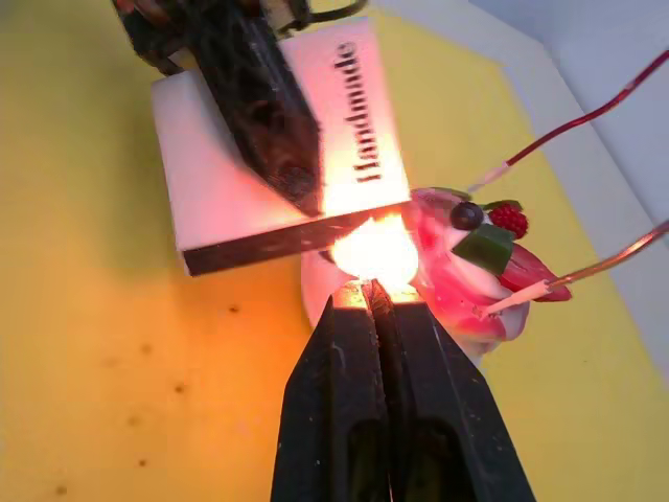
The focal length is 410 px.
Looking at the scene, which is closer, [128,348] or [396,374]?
[396,374]

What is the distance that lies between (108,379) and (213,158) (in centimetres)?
9.8

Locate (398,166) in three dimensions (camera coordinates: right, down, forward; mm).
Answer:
(20, -28, 130)

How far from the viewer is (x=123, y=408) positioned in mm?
156

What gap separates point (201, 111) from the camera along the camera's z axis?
5.11 inches

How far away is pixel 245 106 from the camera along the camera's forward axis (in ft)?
0.408

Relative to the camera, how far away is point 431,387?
0.064 meters

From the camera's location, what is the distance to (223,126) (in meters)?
0.130

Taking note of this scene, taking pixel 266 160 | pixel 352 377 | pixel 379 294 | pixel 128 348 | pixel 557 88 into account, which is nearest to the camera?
pixel 352 377

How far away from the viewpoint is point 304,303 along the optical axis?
20.9 centimetres

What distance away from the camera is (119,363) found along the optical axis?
162mm

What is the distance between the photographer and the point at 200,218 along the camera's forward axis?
12.8 cm

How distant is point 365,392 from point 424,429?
10mm

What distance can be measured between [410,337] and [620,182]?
682 millimetres

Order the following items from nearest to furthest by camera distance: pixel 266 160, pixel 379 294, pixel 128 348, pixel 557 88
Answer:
1. pixel 379 294
2. pixel 266 160
3. pixel 128 348
4. pixel 557 88

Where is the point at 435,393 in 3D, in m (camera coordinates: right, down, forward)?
(0.015, 0.021, 0.063)

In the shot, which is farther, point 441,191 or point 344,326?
point 441,191

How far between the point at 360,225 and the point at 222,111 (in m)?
0.055

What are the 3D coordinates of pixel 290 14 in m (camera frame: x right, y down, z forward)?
(-0.016, -0.085, 0.142)

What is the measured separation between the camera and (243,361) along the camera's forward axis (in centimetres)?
18.6

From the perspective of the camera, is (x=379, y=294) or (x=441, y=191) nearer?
(x=379, y=294)

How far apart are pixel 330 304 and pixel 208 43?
0.296 ft

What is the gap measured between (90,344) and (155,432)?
4.3 cm
